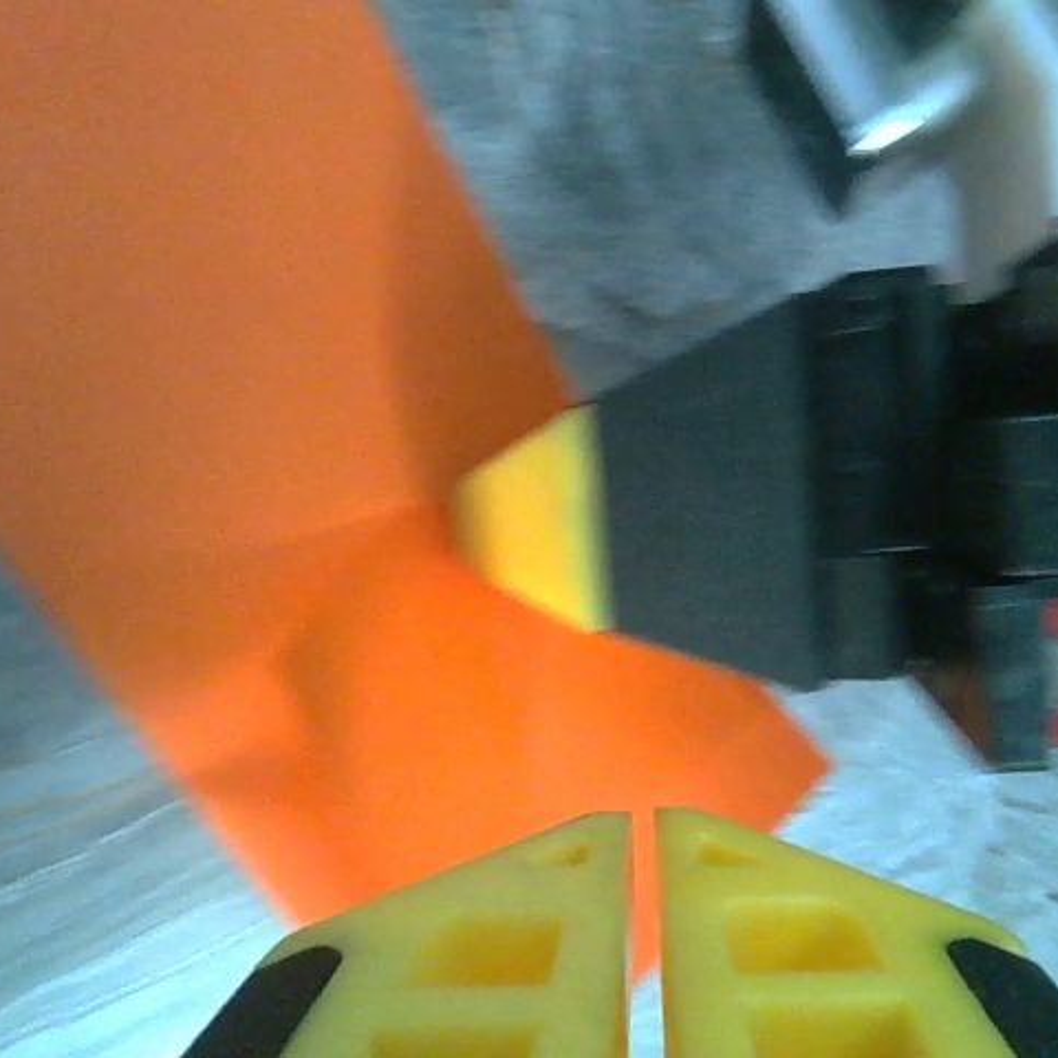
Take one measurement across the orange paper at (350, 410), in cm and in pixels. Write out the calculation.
True size ≈ 9.6 cm
Edge pixels: (37, 600), (520, 307)
Size in the image = √((520 − 37)² + (600 − 307)²) = 565 px
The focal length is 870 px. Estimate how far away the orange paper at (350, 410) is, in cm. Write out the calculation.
Depth = focal length × true size ÷ size in the image = 870 × 9.6 ÷ 565 = 14.8 cm
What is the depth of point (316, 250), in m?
0.148
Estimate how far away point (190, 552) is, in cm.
13.5
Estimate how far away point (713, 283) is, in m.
0.202
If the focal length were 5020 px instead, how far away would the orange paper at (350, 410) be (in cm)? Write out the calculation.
Depth = focal length × true size ÷ size in the image = 5020 × 9.6 ÷ 565 = 85.3 cm
